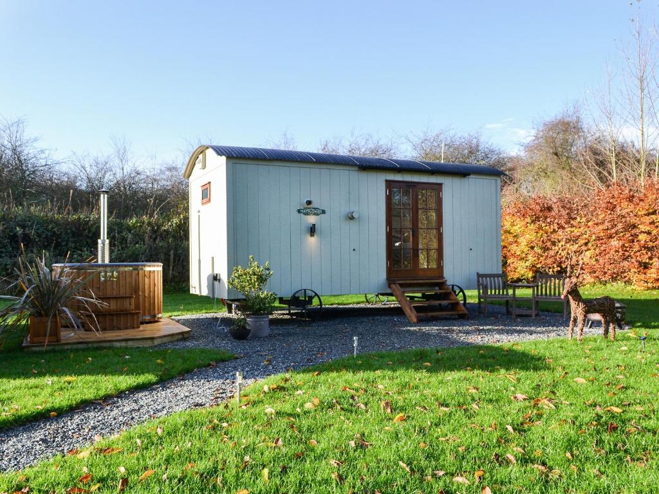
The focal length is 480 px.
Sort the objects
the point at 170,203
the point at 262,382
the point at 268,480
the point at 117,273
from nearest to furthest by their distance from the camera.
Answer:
the point at 268,480 → the point at 262,382 → the point at 117,273 → the point at 170,203

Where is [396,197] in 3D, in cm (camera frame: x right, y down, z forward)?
(121, -90, 872)

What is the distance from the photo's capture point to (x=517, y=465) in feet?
7.72

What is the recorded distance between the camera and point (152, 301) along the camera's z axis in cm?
705

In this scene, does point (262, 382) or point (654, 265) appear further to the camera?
point (654, 265)

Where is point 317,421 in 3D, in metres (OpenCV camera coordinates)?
(-0.07, 1.08, 2.96)

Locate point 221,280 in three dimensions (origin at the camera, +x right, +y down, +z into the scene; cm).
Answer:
(-177, 55, 781)

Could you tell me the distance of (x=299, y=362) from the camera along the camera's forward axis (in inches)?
190

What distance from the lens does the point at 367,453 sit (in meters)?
2.49

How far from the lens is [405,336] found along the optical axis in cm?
648

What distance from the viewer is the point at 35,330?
5.47 meters

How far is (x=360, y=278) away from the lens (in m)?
8.37

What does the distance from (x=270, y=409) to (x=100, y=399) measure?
4.61 feet

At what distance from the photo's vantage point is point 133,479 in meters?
2.21

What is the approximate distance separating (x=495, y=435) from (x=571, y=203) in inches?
494

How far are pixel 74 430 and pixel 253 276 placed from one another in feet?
12.3

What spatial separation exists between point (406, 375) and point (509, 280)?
11.6m

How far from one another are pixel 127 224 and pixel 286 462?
12183mm

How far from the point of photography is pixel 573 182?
18109 millimetres

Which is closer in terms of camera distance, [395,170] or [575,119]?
[395,170]

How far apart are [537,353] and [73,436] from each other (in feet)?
13.8

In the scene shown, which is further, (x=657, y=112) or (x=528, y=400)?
(x=657, y=112)

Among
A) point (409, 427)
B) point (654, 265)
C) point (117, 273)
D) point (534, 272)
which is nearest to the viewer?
point (409, 427)
